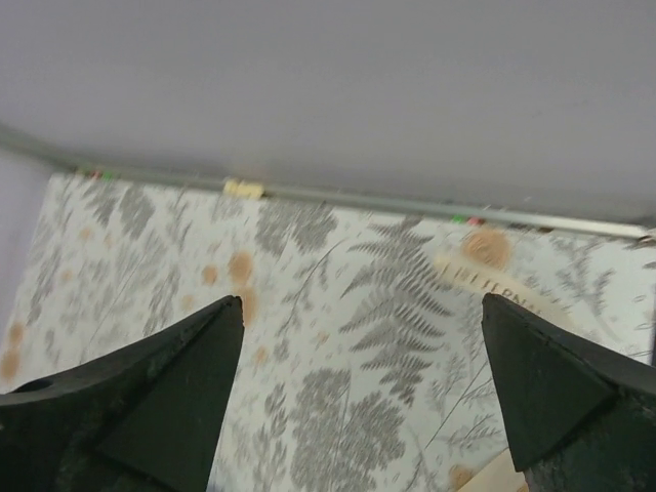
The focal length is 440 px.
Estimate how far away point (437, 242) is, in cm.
37.2
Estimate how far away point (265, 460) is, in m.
0.394
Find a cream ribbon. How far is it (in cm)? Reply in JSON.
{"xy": [466, 274], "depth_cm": 35.9}
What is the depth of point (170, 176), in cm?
52.6
